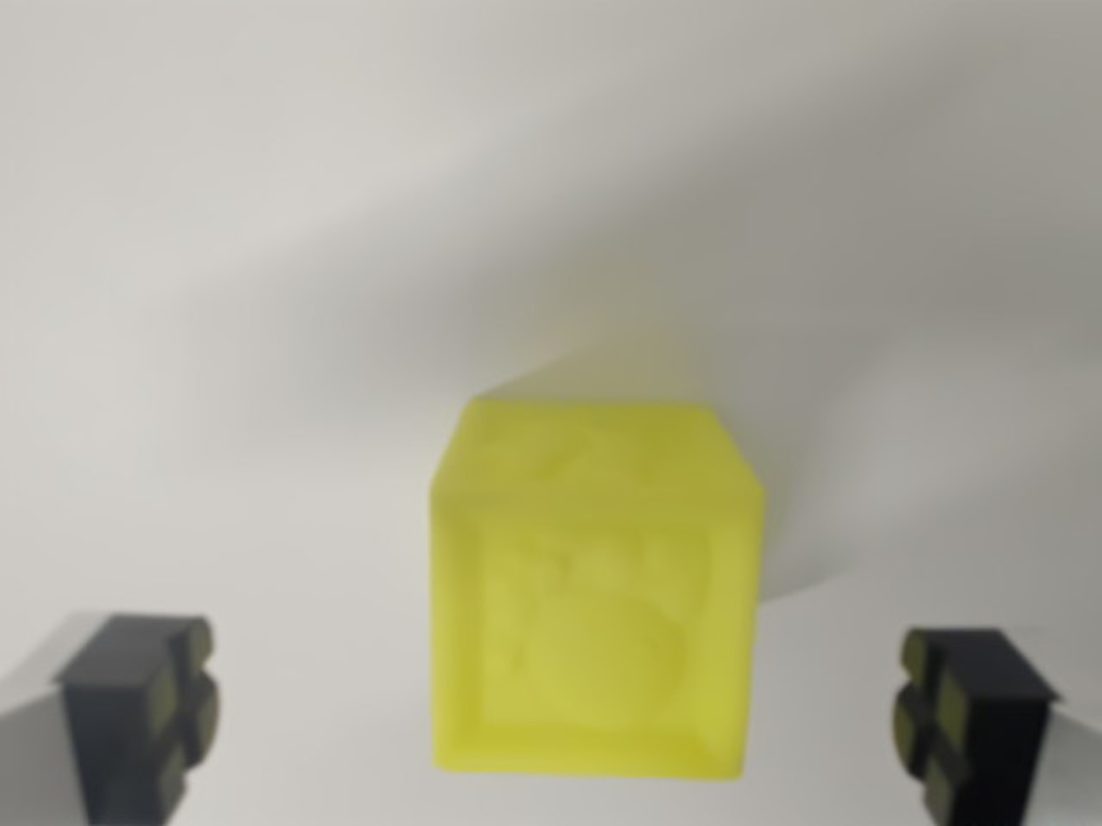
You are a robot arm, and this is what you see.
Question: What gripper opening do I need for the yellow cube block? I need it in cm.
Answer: approximately 5.3 cm

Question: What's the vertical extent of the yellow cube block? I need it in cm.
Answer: approximately 5.6 cm

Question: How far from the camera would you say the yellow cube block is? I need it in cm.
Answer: approximately 14.2 cm

